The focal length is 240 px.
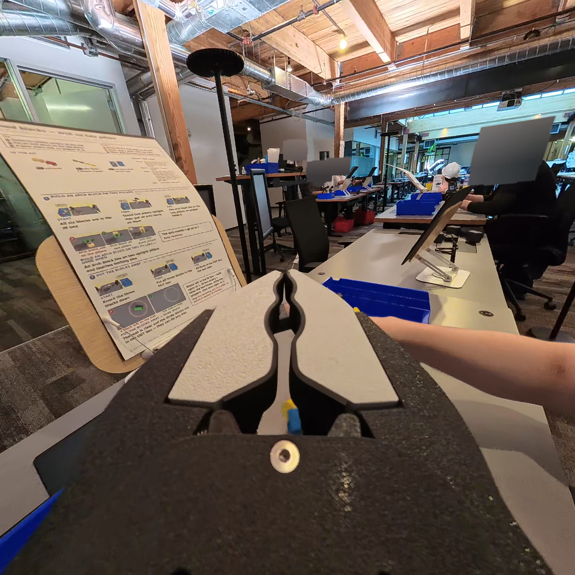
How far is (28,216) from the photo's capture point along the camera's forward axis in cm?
428.6

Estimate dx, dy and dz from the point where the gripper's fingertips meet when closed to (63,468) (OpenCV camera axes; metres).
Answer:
(-0.350, 0.292, 0.234)

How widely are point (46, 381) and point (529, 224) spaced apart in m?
3.40

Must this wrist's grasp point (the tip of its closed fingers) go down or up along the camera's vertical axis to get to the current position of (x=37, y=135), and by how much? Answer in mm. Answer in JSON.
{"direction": "up", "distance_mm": 243}

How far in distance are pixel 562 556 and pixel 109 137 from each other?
91.5 cm

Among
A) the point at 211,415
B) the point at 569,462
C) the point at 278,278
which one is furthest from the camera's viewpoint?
the point at 569,462

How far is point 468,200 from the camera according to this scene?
2.00 meters

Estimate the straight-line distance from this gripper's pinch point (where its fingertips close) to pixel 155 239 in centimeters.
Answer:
41.1

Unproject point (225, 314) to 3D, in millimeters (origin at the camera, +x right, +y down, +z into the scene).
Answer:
(-24, 10, 93)

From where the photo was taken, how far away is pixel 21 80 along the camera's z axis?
2.55 metres

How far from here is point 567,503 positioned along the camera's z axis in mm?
305

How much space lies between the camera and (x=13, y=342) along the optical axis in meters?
2.06

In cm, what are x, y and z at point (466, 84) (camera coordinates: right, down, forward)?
(352.7, -400.6, 476.3)

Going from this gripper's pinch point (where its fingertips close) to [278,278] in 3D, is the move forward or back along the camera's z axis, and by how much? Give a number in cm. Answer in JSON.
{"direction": "back", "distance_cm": 2.6}

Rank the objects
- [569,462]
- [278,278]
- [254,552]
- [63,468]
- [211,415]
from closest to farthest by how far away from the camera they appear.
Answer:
[254,552] → [211,415] → [278,278] → [63,468] → [569,462]

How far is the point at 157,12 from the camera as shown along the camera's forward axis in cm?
231.8

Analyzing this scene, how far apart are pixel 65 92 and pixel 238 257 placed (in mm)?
2941

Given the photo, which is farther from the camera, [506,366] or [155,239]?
[155,239]

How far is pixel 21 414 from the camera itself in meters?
1.36

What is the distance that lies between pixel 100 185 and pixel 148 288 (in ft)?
0.64

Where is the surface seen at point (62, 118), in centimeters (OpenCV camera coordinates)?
(-293.5, -219.8, 314.2)

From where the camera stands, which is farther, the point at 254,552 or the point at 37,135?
the point at 37,135

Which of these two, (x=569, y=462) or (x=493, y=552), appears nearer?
(x=493, y=552)

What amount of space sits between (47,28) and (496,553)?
413.0cm

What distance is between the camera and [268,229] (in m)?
1.26

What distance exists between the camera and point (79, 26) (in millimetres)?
2477

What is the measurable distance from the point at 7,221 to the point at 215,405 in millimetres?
6768
